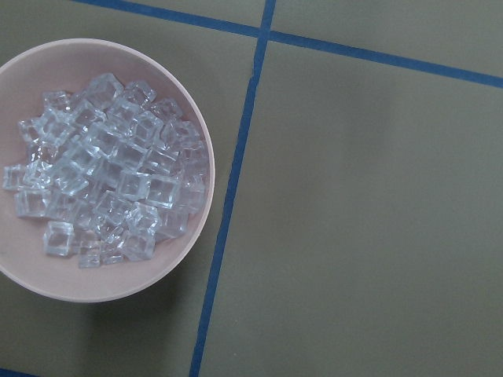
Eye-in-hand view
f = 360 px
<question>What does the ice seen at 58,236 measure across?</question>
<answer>Around 2.5 centimetres, I'd say.</answer>
